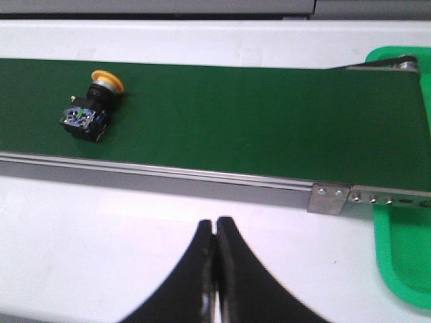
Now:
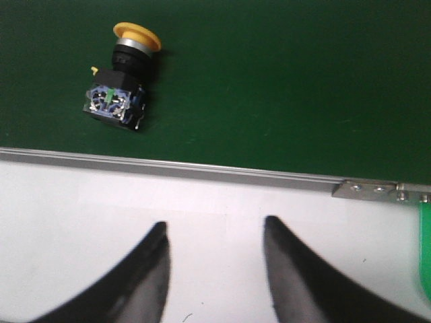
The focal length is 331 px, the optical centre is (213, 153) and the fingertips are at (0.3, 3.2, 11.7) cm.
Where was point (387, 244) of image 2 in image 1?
[352, 249]
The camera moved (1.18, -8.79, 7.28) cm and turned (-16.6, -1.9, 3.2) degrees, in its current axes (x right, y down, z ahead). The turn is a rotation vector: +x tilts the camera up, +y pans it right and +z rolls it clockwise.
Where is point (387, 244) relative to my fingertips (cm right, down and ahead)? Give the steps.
In image 1: (352, 249)
Lens distortion: small
Corrected for the turn = (352, 249) rotated by (16.6, 1.9, -3.2) degrees = (362, 143)
Disparity in y = 143 − 244 = -101 px
Pixels from centre = 143 − 153 = -10 px
Depth = (focal length × move down − pixels from centre × move ahead) ÷ disparity = (331 × (-8.79) − (-10) × 7.28) ÷ (-101) = (-2909.49 − (-72.8)) ÷ (-101) = -2836.69 ÷ (-101) = 28.1 cm
Right of the camera ≈ 14.6 cm
Down from the camera ≈ 7.6 cm
From the fingertips = (right, down, depth) − fingertips = (14.6, 7.6, 28.1) − (0.3, 3.2, 11.7) = (14.3, 4.4, 16.4) cm
Would closing now pinch that exact spot? no
